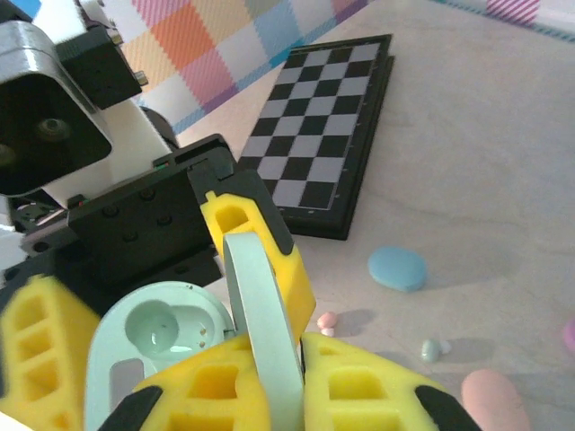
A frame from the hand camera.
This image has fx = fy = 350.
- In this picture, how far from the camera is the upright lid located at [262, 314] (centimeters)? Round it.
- 7 cm
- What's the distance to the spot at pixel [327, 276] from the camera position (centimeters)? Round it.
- 42 cm
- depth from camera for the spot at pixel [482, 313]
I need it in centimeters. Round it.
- 34 cm
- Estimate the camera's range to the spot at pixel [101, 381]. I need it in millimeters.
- 91 mm
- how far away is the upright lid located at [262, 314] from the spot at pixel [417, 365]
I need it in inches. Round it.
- 13 in
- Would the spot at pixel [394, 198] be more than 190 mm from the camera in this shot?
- Yes
